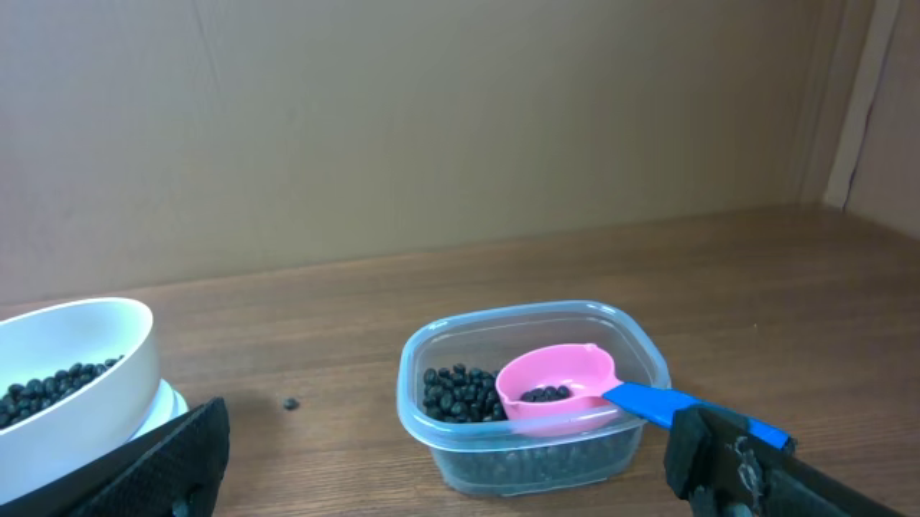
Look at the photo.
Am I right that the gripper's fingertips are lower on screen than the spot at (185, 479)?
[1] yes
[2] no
[2]
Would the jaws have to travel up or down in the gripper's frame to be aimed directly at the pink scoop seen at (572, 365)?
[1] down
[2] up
[1]
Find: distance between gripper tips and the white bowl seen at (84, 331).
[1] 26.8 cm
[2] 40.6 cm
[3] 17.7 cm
[2]
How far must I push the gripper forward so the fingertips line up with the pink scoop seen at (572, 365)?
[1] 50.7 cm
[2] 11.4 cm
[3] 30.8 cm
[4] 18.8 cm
[4]
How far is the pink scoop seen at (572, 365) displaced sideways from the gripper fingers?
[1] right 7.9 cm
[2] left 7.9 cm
[1]
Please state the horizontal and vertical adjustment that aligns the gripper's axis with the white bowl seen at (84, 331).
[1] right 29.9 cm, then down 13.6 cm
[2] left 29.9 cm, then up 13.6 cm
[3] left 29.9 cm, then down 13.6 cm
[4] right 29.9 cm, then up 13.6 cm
[3]
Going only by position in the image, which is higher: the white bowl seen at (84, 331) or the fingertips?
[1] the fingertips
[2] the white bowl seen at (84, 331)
[2]
